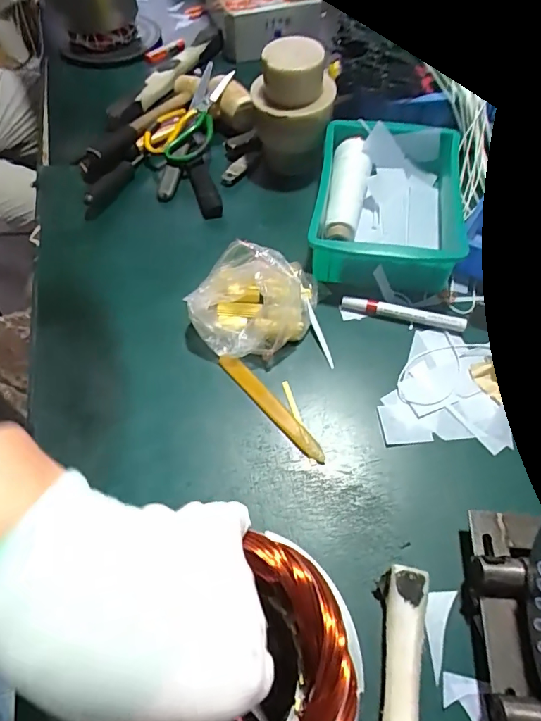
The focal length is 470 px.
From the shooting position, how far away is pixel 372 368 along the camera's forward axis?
51.8 cm

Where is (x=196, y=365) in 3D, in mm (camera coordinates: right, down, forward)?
(-85, 6, 537)

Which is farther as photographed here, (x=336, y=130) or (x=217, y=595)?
(x=336, y=130)

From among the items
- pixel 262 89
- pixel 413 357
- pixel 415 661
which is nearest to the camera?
pixel 415 661

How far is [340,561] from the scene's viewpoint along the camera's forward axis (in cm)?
42.1

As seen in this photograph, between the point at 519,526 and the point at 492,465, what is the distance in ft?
0.237

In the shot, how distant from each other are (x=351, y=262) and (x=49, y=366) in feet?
1.226

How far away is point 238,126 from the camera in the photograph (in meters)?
0.701

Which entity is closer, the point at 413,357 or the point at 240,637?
the point at 240,637

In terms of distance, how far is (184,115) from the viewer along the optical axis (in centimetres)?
68.5

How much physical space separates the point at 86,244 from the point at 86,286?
72 millimetres

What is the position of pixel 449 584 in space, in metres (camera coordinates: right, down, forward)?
(0.155, 0.194, 0.405)

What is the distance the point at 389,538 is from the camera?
0.429 m

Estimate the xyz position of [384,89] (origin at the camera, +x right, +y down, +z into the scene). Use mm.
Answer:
(147, -348, 603)

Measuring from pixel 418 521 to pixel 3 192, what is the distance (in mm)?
942

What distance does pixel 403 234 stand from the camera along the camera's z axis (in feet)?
1.929

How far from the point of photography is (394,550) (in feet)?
1.389

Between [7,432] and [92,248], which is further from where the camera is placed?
[92,248]

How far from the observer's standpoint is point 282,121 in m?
0.614

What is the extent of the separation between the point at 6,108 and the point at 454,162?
92.2cm

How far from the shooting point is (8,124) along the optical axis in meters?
1.025

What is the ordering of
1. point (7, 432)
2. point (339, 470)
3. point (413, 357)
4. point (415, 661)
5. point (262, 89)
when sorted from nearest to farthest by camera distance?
point (7, 432)
point (415, 661)
point (339, 470)
point (413, 357)
point (262, 89)

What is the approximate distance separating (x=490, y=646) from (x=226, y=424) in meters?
0.299
